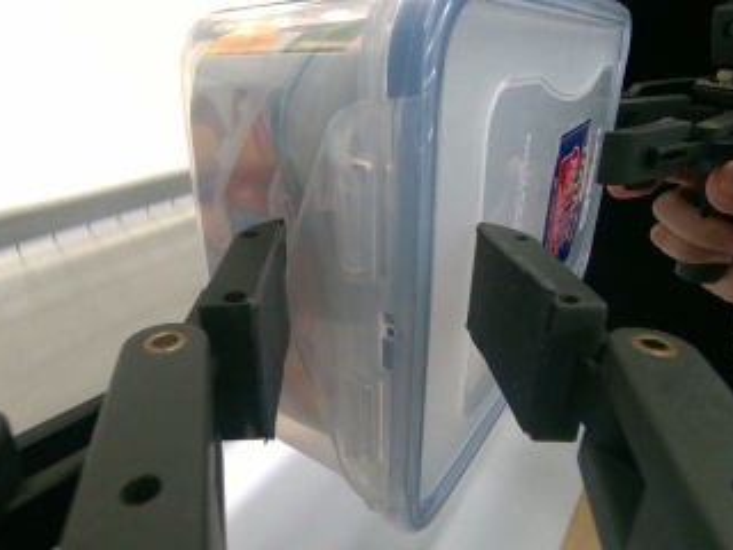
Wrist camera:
Input: The surface at [395, 349] or the surface at [537, 486], which one's closer? Reply in plain English.
Output: In the depth comparison of the surface at [537, 486] and the surface at [395, 349], the closer one is the surface at [395, 349].
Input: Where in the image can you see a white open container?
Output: I can't answer that: there isn't a white open container in the photo.
Input: Is the surface at [385, 166] at less than 170mm from the camera? Answer yes or no.
Output: Yes.
Input: Distance of the container at [436, 170] from the lens (mm)? Reply in plain English.
Output: From the lens, the container at [436, 170] is about 103mm away.
